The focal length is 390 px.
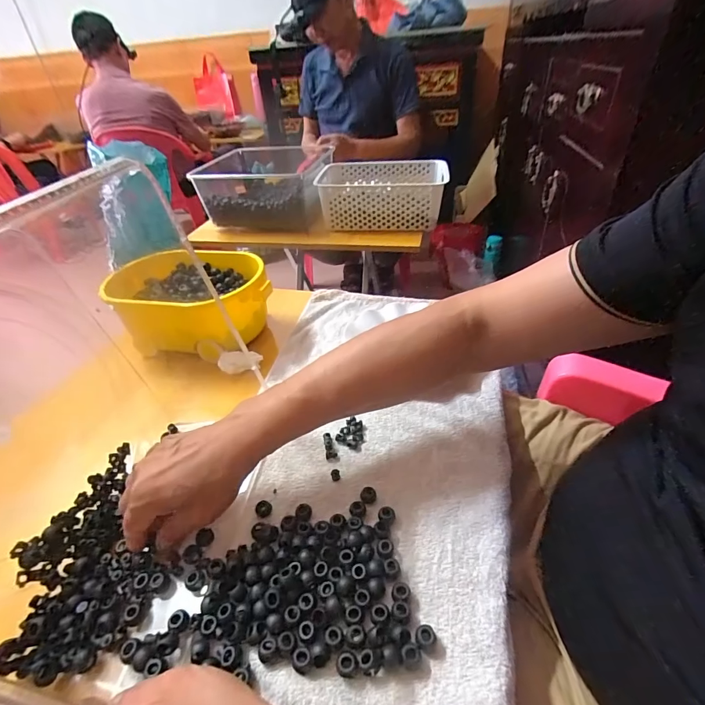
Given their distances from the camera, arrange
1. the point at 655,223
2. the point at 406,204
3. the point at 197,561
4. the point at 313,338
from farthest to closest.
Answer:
1. the point at 406,204
2. the point at 313,338
3. the point at 197,561
4. the point at 655,223

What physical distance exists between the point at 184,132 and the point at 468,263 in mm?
1523

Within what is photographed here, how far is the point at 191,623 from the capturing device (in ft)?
0.98

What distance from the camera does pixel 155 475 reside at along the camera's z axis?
31.0cm

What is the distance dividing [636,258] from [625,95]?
0.53 m

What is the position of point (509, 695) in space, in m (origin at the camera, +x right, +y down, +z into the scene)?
(0.106, 0.233, 0.262)

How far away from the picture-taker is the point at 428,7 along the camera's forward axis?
164.5 centimetres

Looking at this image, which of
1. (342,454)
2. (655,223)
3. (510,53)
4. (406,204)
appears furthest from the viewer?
(510,53)

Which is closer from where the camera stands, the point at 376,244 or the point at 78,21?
the point at 376,244

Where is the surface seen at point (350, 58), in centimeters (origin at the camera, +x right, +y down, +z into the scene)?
(-0.7, -98.9, 130.1)

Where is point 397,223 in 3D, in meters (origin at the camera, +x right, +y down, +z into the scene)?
(0.108, -0.311, 0.931)

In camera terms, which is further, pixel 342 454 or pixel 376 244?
pixel 376 244

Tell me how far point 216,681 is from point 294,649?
0.198 feet

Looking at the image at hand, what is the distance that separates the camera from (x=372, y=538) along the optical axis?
338 mm

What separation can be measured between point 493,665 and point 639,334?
0.899 feet

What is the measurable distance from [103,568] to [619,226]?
0.51m

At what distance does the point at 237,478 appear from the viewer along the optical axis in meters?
0.33

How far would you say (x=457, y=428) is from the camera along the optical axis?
436mm

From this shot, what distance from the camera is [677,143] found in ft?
2.18

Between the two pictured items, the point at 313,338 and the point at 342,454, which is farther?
the point at 313,338

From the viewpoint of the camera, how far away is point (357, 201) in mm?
898

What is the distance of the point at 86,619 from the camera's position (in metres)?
0.30

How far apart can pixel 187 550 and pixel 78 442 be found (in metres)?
0.31
